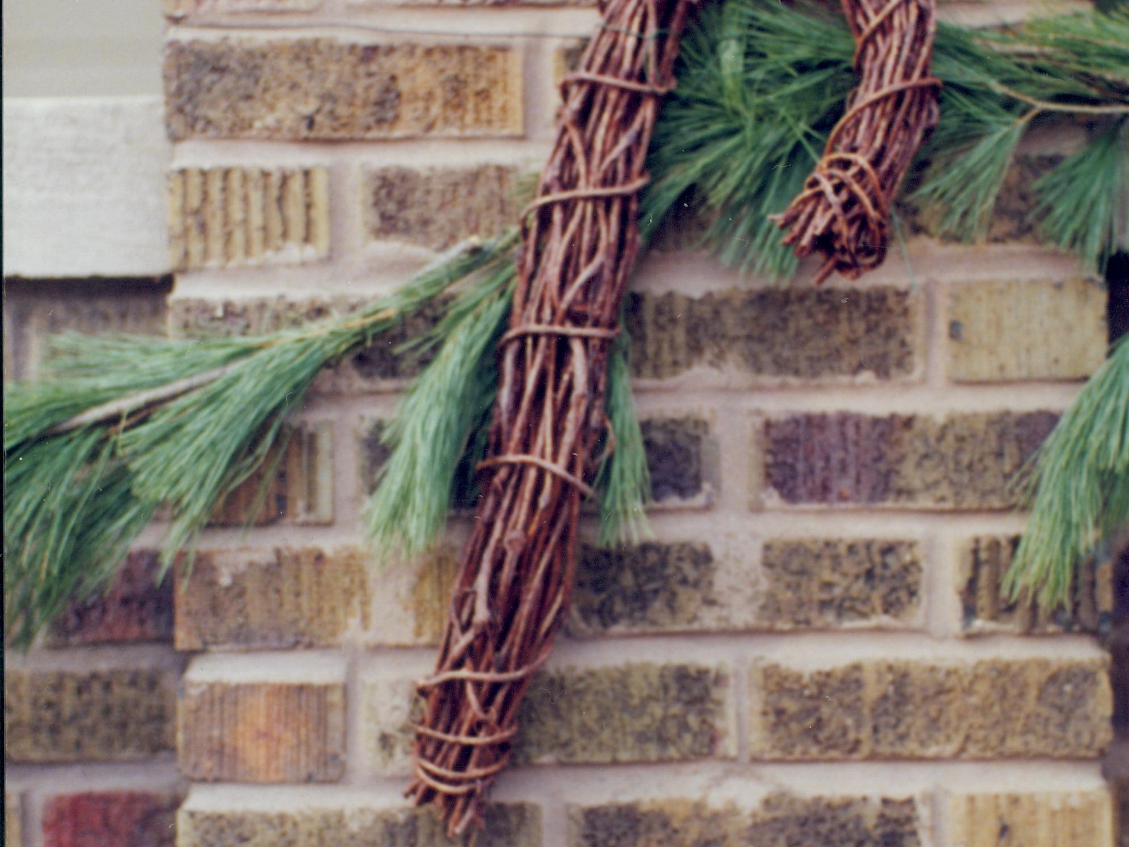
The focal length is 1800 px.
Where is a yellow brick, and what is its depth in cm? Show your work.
Location: (1031, 840)
Edge pixels: (949, 844), (1113, 838)
Size in the image = √((1113 - 949)² + (844 - 838)²) = 164 px
True size ≈ 9.2 cm
Distance = focal length × true size / size in the image = 1800 × 9.2 / 164 = 101.0 cm
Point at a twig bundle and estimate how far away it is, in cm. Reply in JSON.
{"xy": [608, 244], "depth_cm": 95.6}
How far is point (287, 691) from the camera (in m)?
1.003
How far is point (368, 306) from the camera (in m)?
0.987
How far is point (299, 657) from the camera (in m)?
1.006
